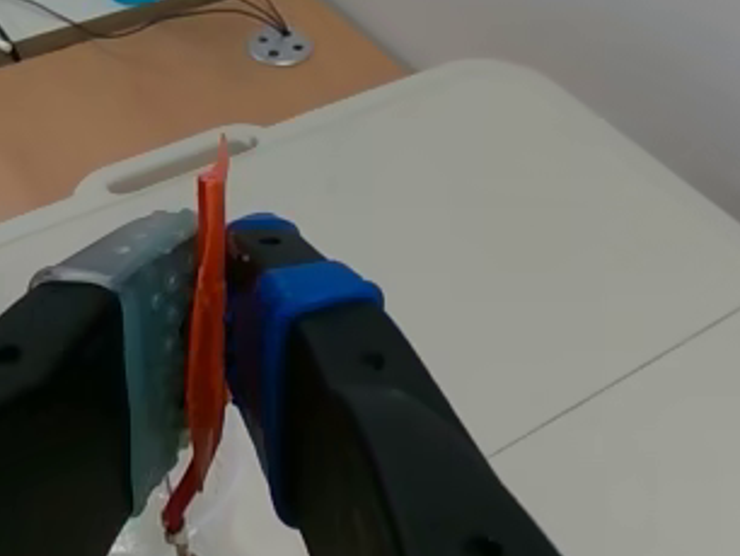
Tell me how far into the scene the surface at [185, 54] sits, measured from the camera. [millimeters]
It's roughly 1046 mm from the lens.

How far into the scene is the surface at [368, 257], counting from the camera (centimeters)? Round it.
Estimated at 56 cm.

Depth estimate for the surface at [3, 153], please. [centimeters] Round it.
I'd estimate 91 cm.

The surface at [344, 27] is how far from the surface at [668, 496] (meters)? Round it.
It comes to 0.77 m.

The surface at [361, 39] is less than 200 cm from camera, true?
yep

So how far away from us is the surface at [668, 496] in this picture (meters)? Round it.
Depth: 0.47 m.

